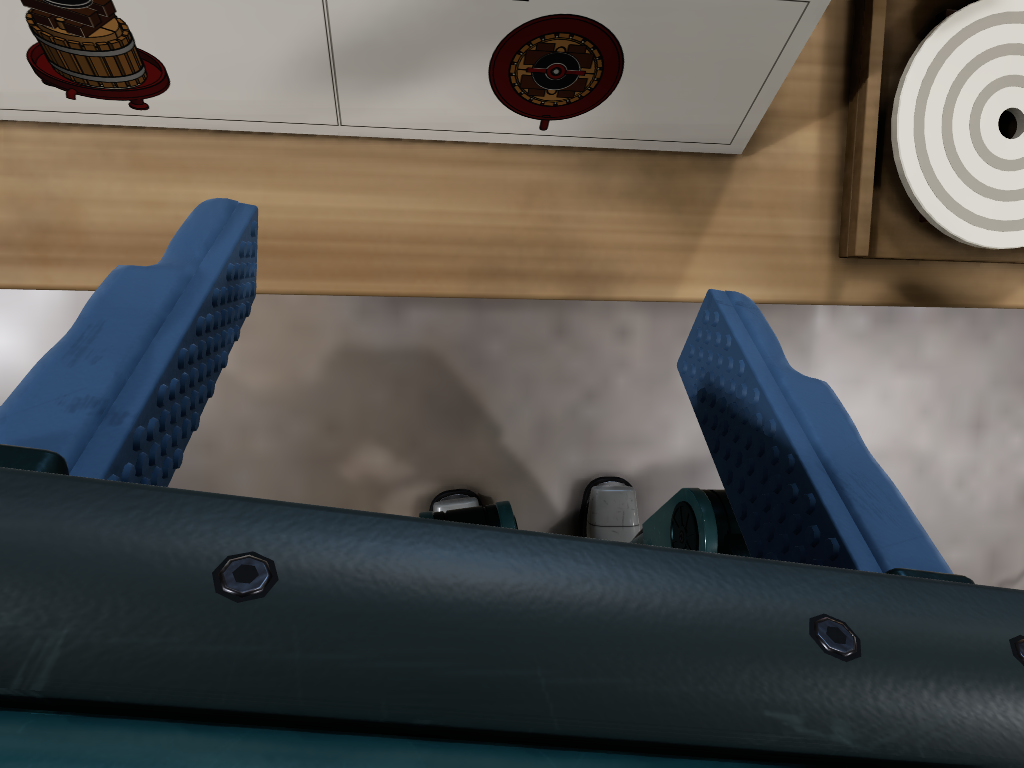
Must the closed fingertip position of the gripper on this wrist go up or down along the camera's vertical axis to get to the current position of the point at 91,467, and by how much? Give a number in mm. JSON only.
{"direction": "down", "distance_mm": 28}

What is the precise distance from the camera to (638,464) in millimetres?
1259

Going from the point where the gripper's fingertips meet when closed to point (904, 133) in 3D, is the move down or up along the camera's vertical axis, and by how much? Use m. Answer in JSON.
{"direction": "up", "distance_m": 0.113}

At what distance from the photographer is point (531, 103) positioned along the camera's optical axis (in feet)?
1.183

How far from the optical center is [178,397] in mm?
104

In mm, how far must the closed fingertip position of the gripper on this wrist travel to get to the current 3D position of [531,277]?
252

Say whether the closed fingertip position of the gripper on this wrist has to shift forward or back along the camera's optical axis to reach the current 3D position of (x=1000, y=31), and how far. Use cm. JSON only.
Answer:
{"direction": "forward", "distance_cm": 24.2}

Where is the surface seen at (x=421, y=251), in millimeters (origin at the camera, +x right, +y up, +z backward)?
(-47, 69, -391)

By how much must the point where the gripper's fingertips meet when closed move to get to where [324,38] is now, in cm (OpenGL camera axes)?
(-7.5, 12.9, -16.9)

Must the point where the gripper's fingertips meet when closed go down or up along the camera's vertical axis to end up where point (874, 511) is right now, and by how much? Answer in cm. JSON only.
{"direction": "down", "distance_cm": 3.6}

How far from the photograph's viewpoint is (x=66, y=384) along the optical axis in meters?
0.088

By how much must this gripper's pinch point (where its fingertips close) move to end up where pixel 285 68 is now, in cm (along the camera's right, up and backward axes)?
(-9.6, 12.2, -18.3)

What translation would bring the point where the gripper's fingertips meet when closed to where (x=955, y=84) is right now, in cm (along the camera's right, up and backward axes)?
(23.8, 13.8, -24.2)

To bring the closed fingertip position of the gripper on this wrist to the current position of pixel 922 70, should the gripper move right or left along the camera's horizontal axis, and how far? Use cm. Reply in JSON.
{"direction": "right", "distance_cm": 21.9}

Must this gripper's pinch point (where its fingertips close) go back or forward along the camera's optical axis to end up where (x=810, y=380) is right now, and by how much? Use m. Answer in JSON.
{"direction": "back", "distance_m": 0.022}

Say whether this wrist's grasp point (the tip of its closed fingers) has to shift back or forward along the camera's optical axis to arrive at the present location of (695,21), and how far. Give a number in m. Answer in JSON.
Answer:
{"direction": "forward", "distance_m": 0.170}

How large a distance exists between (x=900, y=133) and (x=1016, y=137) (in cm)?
6.8

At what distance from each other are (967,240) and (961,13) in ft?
0.383

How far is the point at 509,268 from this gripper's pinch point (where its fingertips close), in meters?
0.250

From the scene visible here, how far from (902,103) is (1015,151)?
7.1 cm
